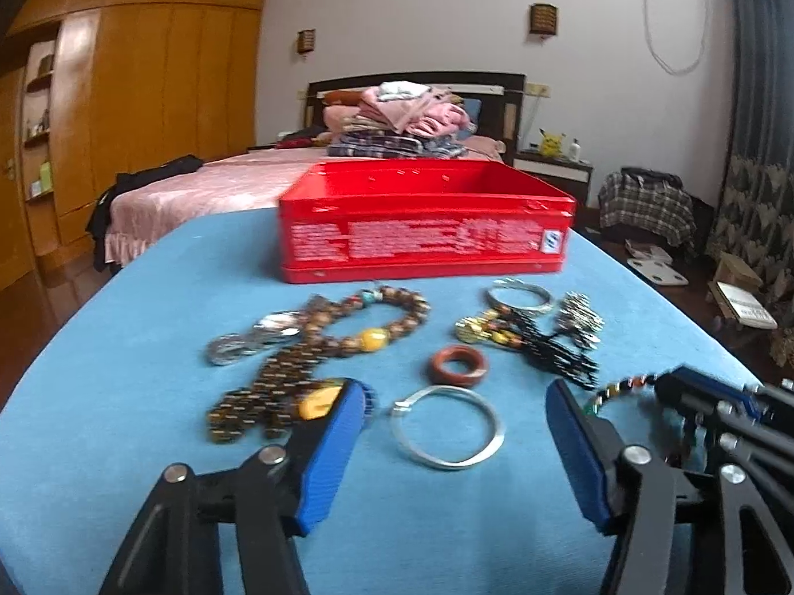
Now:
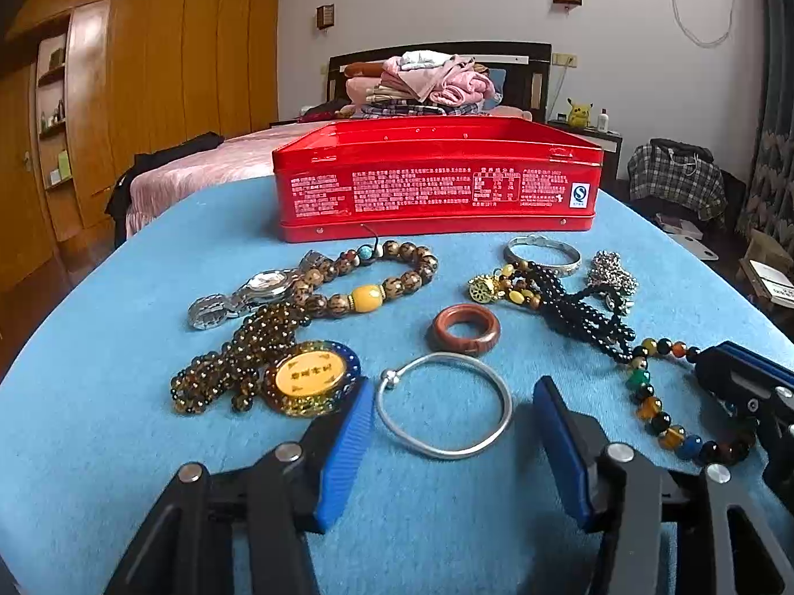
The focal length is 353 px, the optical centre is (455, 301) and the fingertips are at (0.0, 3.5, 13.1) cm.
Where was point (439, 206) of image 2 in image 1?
[428, 254]
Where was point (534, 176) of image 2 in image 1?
[512, 226]
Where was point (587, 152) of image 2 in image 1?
[559, 204]
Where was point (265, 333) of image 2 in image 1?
[286, 370]
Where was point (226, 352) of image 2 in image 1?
[255, 388]
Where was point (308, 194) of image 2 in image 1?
[309, 241]
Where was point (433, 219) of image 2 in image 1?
[422, 265]
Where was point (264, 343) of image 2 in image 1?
[287, 380]
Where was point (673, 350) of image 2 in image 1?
[632, 379]
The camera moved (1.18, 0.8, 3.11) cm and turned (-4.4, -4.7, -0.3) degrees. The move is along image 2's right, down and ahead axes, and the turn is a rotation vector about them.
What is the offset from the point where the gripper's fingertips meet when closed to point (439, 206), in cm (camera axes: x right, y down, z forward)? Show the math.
Match in image 1: (428, 254)
Lens distortion: too large to triangulate
Depth by eye ≈ 23.8 cm
Right of the camera ≈ -1.1 cm
Down from the camera ≈ -6.6 cm
Offset = (right, down, depth) - fingertips = (-1.1, -6.6, 23.8) - (0.0, 3.5, 13.1) = (-1.1, -10.1, 10.7) cm
Would the fingertips close on that exact spot? no
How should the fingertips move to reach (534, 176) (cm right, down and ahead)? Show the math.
Match in image 1: (512, 226)
Lens distortion: too large to triangulate
Depth by eye ≈ 23.5 cm
Right of the camera ≈ 5.6 cm
Down from the camera ≈ -8.9 cm
Offset = (right, down, depth) - fingertips = (5.6, -8.9, 23.5) - (0.0, 3.5, 13.1) = (5.6, -12.4, 10.4) cm
Would the fingertips close on that exact spot? no
